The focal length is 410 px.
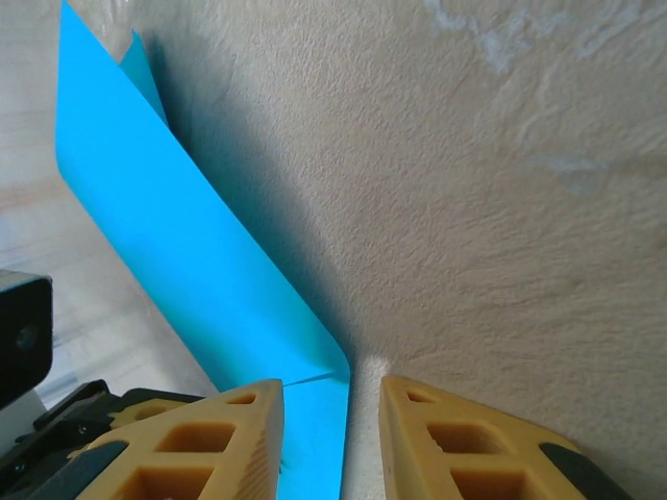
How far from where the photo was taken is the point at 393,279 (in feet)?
0.26

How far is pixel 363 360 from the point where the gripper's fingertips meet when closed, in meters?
0.01

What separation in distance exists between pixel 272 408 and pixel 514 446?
0.141 feet

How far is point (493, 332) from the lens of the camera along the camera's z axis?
2.66 inches

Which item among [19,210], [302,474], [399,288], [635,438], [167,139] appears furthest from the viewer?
[19,210]

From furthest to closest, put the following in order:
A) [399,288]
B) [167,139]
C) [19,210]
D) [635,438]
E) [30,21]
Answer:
[19,210], [30,21], [167,139], [399,288], [635,438]

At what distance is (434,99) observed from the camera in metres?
0.06

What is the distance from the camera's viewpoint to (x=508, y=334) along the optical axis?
6.6 centimetres

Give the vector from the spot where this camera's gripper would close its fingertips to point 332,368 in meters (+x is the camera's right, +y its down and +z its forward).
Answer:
(0.000, -0.004, 0.007)

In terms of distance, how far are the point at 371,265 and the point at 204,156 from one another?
0.06m

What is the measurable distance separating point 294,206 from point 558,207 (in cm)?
5.5

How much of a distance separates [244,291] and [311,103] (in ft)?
0.20

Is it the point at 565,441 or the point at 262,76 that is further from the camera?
the point at 262,76

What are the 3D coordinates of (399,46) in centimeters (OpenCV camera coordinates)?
(1.0, -3.0, 6.2)

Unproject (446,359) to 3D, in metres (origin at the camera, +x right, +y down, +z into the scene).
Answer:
(0.022, 0.021, 0.077)

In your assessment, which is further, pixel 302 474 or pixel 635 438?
pixel 302 474

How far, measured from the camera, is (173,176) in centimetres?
11.8

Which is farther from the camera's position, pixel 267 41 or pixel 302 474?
pixel 302 474

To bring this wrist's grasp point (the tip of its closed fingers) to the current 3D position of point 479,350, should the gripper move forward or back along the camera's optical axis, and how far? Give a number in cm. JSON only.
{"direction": "back", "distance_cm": 2.3}

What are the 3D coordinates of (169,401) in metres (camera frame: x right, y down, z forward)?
(-0.068, 0.065, 0.171)

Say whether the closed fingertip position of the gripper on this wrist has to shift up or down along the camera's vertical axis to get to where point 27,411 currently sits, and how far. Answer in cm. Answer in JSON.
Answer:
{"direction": "down", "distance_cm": 3.3}

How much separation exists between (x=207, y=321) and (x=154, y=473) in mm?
86

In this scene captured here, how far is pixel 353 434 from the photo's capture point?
0.360 ft

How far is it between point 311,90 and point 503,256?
0.151ft

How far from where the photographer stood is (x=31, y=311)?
5.77 inches

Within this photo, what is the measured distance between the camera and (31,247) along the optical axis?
0.46 metres

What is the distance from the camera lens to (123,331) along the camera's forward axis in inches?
10.57
